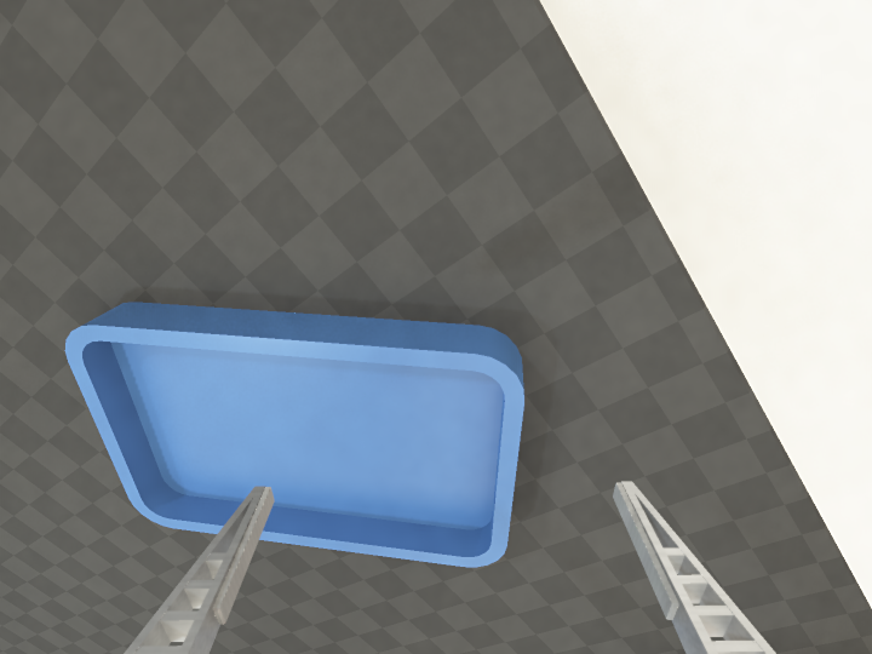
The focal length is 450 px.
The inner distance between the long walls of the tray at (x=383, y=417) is 12 cm.
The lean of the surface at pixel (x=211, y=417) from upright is 90°.
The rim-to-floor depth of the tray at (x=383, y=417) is 2 cm.
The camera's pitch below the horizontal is 61°.
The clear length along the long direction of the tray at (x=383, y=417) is 21 cm.
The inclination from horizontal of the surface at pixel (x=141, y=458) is 90°.
